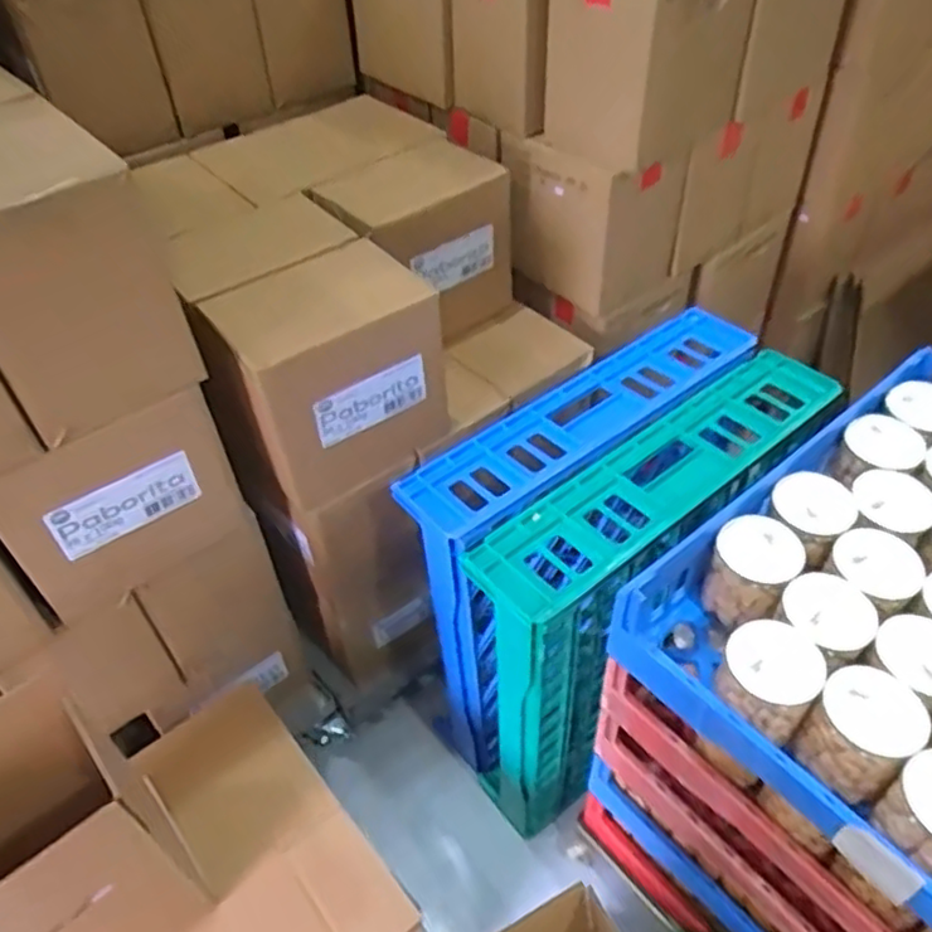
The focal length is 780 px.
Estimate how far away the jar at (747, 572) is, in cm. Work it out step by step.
Edges: (783, 524), (715, 619)
Real span: about 14.3 cm
Span in pixels = sqrt((783 - 715)^2 + (619 - 524)^2) = 117 px
Depth = focal length * real span / span in pixels = 780 * 14.3 / 117 = 95.3 cm
